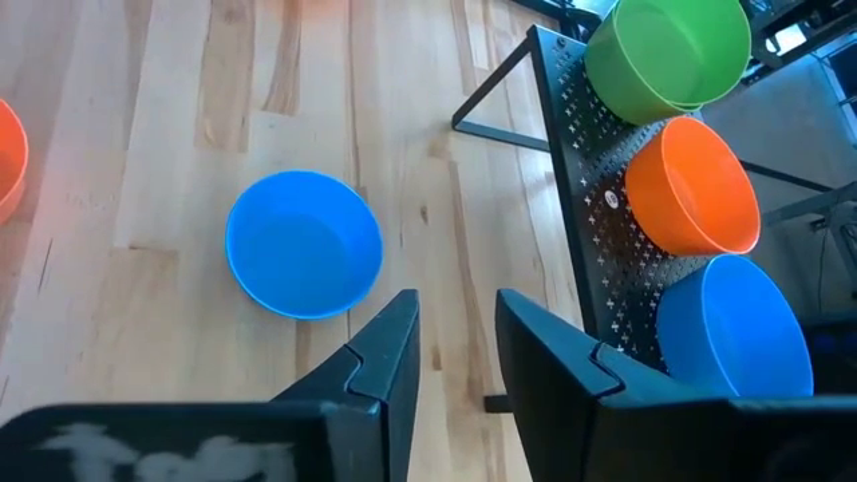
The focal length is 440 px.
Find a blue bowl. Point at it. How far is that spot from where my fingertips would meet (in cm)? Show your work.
Where the fingertips would meet: at (467, 315), depth ≈ 10.9 cm
Blue bowl: at (304, 245), depth ≈ 37.7 cm
Ahead = object depth − fingertip depth = 37.7 − 10.9 = 26.8 cm
Right of the fingertips ≈ -11.5 cm
Down from the fingertips ≈ -1.4 cm
Total distance = √(ahead² + right² + down²) = √(26.8² + (-11.5)² + (-1.4)²) = 29.2 cm
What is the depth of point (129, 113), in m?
0.347
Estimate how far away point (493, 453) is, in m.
0.397
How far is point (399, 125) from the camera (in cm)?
47.2
